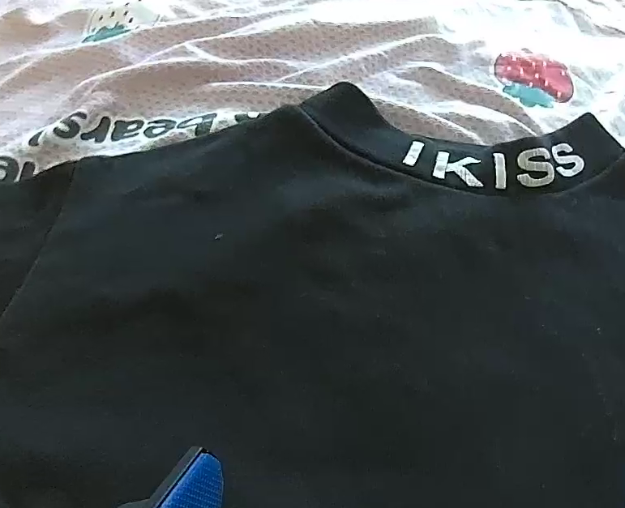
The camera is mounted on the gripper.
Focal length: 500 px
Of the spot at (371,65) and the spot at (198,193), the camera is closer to the spot at (198,193).
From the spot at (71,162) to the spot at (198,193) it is 7.0 centimetres.
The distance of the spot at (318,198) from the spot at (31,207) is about 12.8 centimetres.
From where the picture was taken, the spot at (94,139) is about 23.7 centimetres away.
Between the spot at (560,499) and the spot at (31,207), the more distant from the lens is the spot at (31,207).
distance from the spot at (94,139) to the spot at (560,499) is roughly 25.8 centimetres
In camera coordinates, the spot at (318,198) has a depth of 19.9 centimetres.
